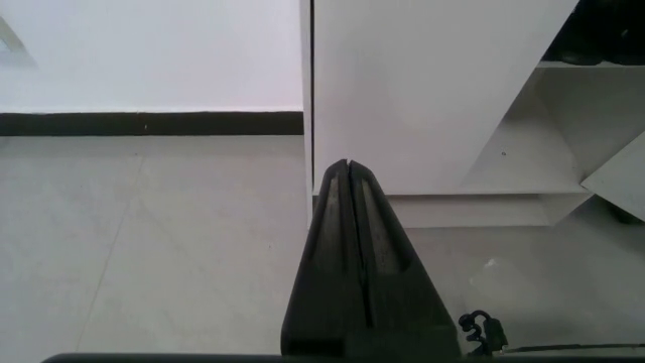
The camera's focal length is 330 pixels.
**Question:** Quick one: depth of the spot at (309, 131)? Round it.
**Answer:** 39 centimeters

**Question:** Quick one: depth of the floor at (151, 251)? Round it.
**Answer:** 56 centimeters

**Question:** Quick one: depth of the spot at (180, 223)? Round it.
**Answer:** 59 centimeters

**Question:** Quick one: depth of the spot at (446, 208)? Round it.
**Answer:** 60 centimeters

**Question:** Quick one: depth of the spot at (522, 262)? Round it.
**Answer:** 57 centimeters

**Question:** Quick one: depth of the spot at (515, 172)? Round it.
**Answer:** 52 centimeters

